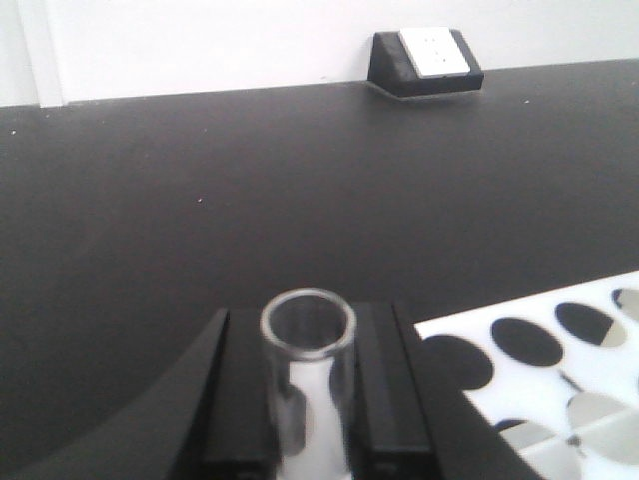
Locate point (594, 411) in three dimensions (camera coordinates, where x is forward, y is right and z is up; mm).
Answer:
(148, 85, -57)

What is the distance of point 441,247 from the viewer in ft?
1.262

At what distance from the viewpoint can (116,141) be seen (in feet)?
1.699

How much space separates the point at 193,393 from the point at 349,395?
0.028 metres

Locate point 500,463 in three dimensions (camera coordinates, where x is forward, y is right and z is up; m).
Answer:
(0.069, 0.027, -0.034)

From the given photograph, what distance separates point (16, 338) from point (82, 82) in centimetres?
40.6

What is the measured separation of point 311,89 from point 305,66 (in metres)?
0.037

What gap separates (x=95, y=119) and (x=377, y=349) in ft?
1.787

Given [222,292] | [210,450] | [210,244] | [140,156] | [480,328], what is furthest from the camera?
[140,156]

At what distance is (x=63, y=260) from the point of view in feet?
1.135

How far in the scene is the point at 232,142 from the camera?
20.98 inches

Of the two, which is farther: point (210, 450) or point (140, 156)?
point (140, 156)

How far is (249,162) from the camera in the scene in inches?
19.46

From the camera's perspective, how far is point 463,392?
0.085m

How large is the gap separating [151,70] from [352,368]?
2.005ft

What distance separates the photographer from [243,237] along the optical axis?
382mm

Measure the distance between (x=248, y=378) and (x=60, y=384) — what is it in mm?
210

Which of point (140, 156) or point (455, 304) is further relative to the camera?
point (140, 156)

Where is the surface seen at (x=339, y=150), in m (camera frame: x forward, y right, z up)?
(0.531, 0.033, 0.074)

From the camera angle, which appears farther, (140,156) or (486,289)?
(140,156)

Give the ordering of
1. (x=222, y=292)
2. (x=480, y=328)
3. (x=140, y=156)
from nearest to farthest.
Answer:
1. (x=480, y=328)
2. (x=222, y=292)
3. (x=140, y=156)

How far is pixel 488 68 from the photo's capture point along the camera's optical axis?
846mm

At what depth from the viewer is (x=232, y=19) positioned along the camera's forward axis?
634 millimetres
